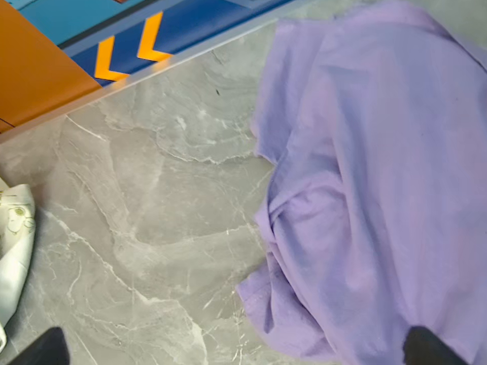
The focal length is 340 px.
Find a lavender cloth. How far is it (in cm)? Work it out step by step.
Position in the image: (411, 140)
Edges: (325, 360), (442, 28)
Span in pixels = √((442 - 325)² + (360 - 28)²) = 352 px
Real span ≈ 29.5 cm
Depth = focal length · real span / span in pixels = 340 · 29.5 / 352 = 28.5 cm
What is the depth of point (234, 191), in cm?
37.6
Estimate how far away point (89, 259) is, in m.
0.41
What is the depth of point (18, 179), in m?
0.53
